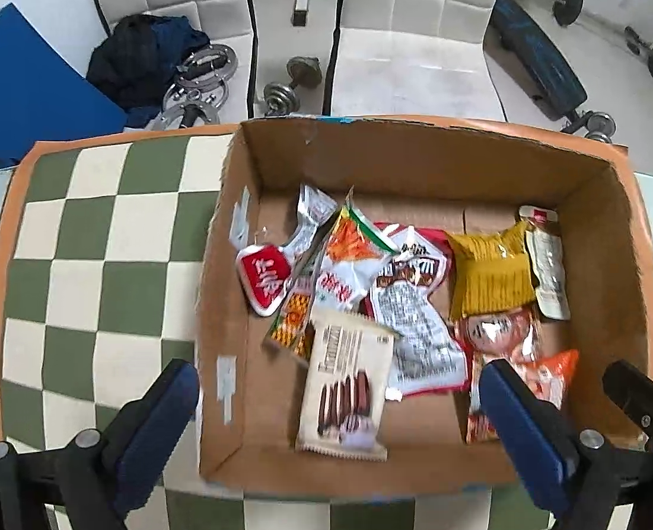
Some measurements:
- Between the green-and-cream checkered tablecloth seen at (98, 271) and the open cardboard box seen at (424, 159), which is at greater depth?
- The green-and-cream checkered tablecloth.
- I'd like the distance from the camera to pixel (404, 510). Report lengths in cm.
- Around 27 centimeters.
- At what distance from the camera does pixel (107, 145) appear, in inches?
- Around 14 inches.
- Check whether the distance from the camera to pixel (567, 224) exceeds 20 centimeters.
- Yes.
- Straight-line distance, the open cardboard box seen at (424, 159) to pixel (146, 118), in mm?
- Around 682 millimeters.
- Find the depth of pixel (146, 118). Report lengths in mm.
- Around 696 millimeters.
